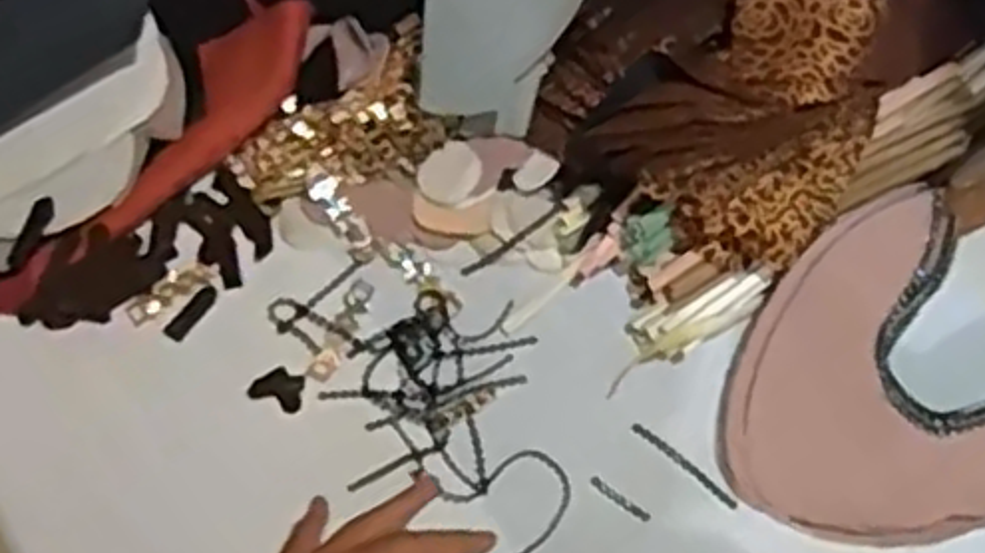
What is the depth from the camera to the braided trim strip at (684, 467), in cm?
64.8
